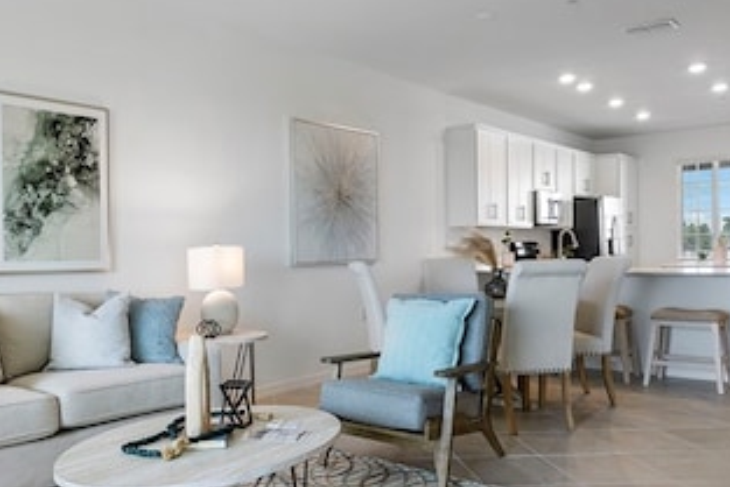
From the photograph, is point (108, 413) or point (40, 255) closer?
point (108, 413)

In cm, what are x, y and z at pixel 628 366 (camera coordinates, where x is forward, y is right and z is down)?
(588, 209, 102)

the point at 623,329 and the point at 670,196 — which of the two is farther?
the point at 670,196

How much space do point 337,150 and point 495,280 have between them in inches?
65.6

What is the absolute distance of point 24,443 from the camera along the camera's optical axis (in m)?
2.63

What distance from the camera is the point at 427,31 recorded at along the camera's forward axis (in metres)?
5.08

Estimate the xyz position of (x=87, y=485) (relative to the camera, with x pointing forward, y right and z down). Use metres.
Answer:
(1.82, -0.80, 0.70)

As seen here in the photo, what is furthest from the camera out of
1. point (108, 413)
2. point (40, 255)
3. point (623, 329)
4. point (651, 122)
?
point (651, 122)

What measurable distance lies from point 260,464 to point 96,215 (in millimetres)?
2342

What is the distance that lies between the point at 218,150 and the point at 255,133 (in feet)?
1.34

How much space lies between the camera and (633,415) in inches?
181

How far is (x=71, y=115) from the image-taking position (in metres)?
3.69

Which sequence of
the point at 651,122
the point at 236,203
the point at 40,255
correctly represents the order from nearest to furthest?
the point at 40,255, the point at 236,203, the point at 651,122

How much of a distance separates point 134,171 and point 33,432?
1.91 metres

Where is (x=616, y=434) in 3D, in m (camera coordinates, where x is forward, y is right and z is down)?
(4.14, 1.41, 1.11)

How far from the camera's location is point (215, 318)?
13.5ft

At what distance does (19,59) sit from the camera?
3.48 meters

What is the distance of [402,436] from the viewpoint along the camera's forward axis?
3001mm

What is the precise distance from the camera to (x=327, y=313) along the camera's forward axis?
5558mm

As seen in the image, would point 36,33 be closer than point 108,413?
No

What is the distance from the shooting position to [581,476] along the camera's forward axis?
337 cm

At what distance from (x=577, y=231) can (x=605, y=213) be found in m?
0.44

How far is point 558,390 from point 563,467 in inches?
78.5
